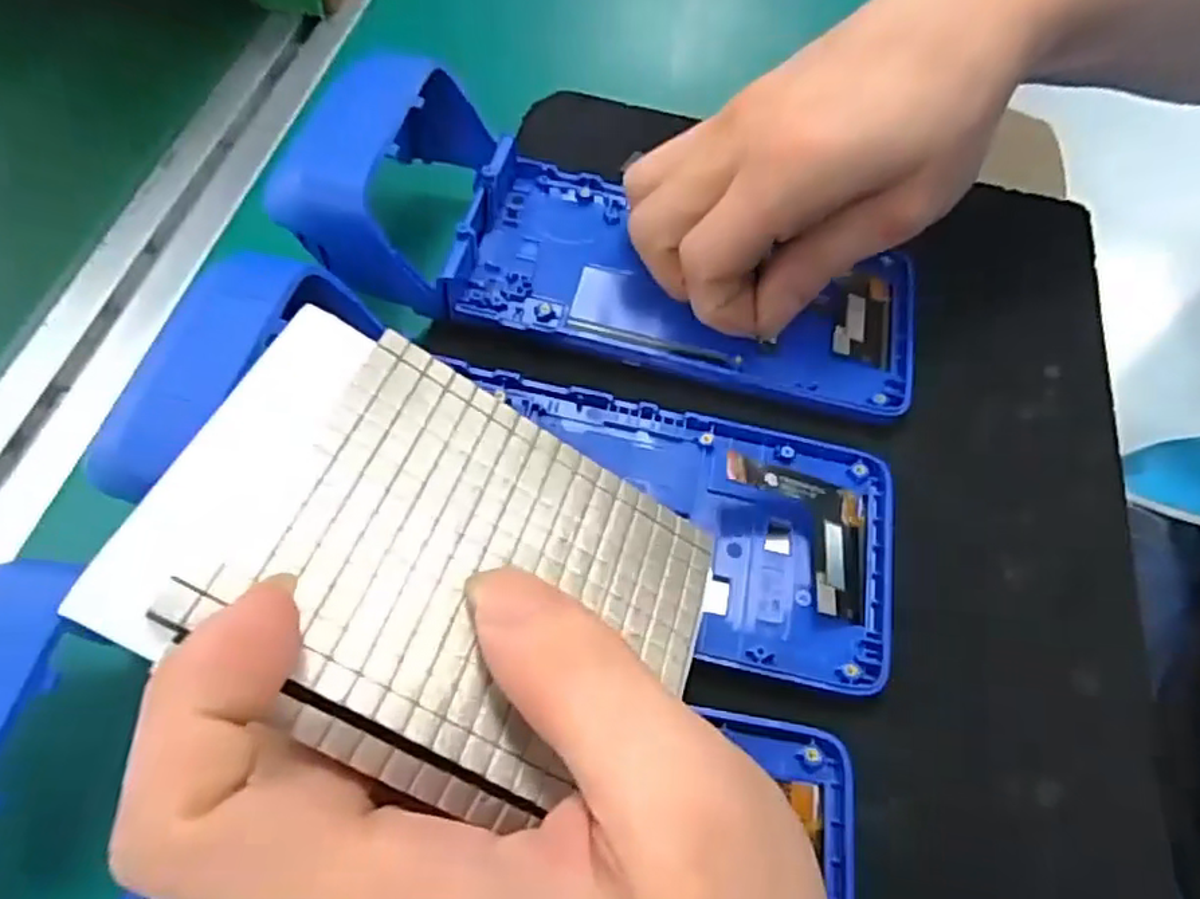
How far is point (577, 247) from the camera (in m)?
0.263
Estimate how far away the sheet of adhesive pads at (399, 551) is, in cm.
16.8
